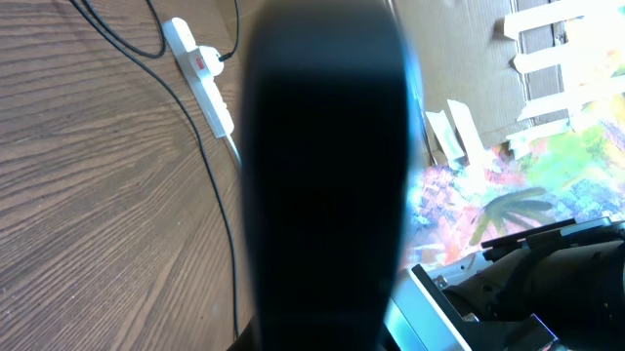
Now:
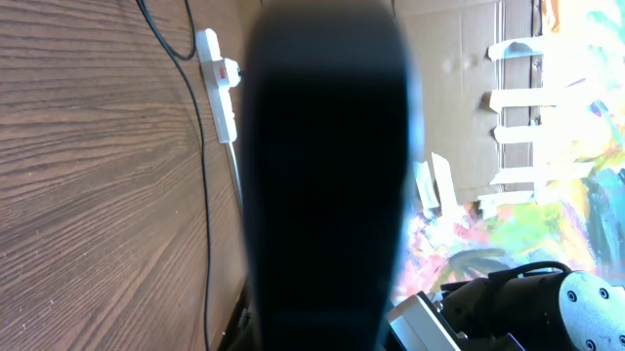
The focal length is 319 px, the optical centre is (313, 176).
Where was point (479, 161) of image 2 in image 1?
[502, 98]
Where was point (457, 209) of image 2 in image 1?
[485, 154]
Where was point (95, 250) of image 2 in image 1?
[85, 289]
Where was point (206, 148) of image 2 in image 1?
[204, 145]
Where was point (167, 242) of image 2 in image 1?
[174, 257]
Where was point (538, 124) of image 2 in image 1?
[564, 42]
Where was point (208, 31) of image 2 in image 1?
[175, 21]
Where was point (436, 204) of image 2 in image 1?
[461, 153]
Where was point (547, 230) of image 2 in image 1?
[590, 158]
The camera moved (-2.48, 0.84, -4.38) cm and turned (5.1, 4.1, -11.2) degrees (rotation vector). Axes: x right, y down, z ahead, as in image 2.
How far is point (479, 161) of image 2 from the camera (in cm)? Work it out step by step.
Match in image 1: (502, 98)
Lens distortion: small
Corrected for the turn = (502, 98) rotated by (-5.1, -4.1, 11.2) degrees = (479, 164)
Shift in y = 164 - 161 = 3 px, too small to triangulate
Depth by eye ≈ 104.4 cm
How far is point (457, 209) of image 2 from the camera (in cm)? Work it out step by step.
Match in image 1: (485, 154)
Lens distortion: small
Corrected for the turn = (485, 154) rotated by (-5.1, -4.1, 11.2) degrees = (455, 213)
Shift in y = 213 - 209 = 4 px, too small to triangulate
Depth by eye ≈ 110.1 cm
